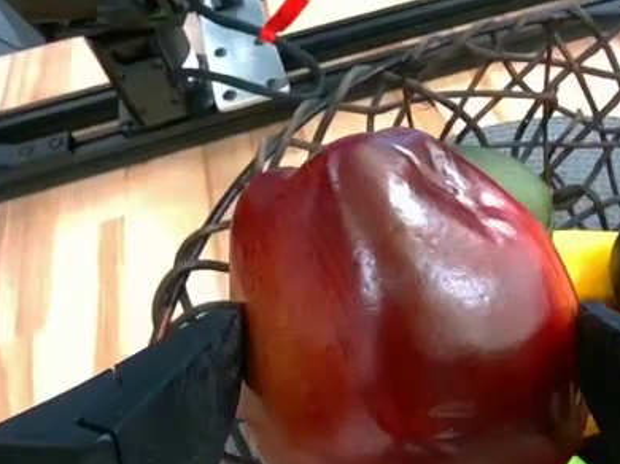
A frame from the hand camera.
[request] What's the fingertip-to-target distance if the target is the produce at column 414, row 410 (inches)?
[reply] 1.0 in
